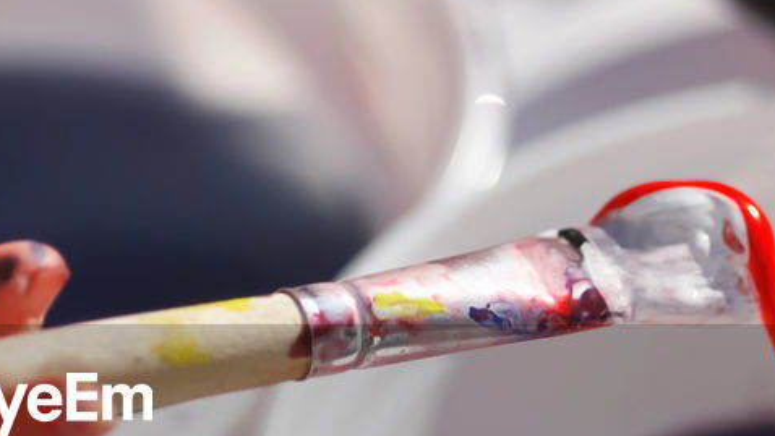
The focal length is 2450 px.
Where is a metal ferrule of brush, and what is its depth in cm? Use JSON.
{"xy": [451, 303], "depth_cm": 30.7}
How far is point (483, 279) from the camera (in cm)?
31.0
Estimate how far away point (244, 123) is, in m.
0.475
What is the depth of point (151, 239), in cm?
44.8
